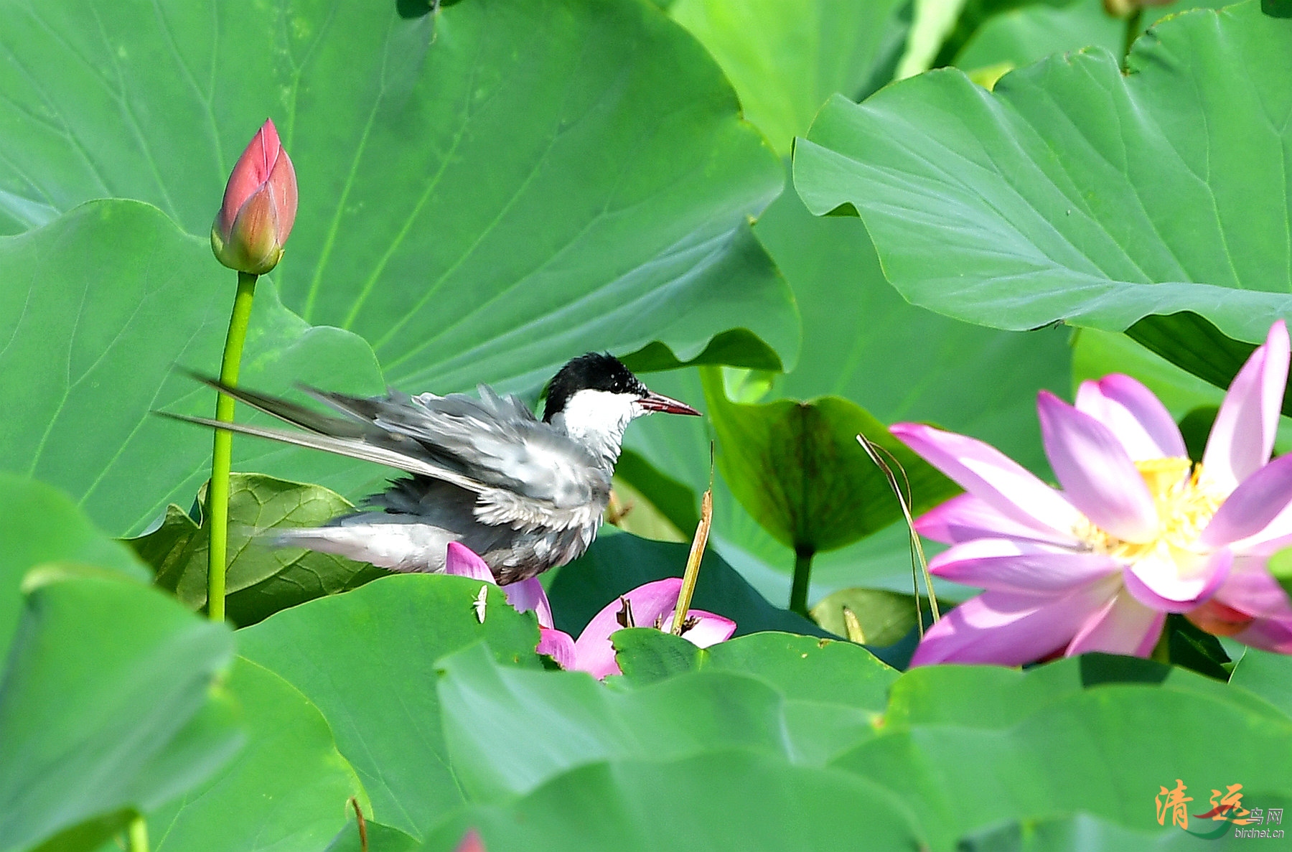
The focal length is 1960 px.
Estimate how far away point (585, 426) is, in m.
1.314
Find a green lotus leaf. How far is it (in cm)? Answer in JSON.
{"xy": [390, 680], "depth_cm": 89.0}
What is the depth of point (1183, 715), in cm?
70.4
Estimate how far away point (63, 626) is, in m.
0.644
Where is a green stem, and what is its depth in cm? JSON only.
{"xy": [225, 451], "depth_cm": 88.7}
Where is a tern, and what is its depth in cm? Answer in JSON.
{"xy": [469, 466], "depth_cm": 111.2}
